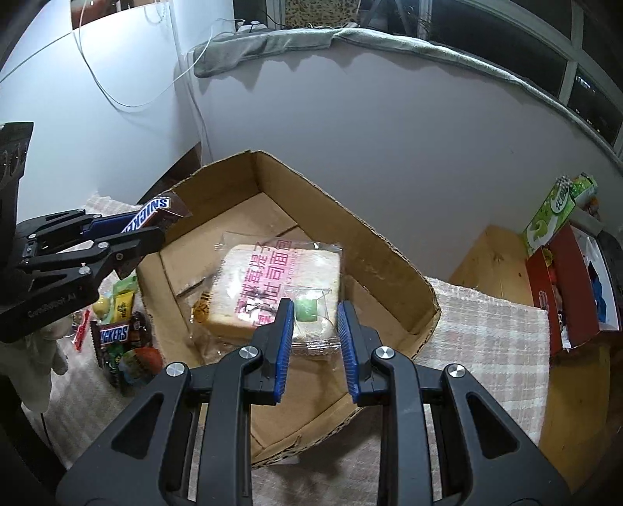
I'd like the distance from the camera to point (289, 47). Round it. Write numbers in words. sixteen inches
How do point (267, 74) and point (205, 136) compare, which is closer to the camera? point (267, 74)
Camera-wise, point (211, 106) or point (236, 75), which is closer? point (236, 75)
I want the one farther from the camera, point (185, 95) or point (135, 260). point (185, 95)
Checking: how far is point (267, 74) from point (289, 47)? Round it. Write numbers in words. four inches
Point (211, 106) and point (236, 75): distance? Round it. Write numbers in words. six inches
